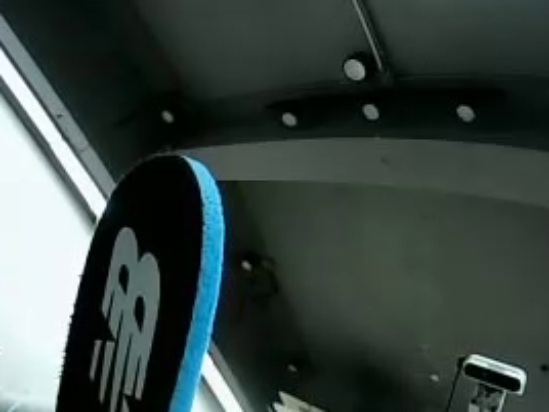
Point (250, 208) is at a depth of 11.6 feet.
In this image, the depth of point (111, 119) is roughly 10.1 feet.
The estimated distance from point (1, 337) to point (250, 208) is 7.3 feet.
The photo places point (236, 140) at a depth of 8.8 feet.
The nearer to the camera, of point (1, 337) and point (287, 339), is point (1, 337).
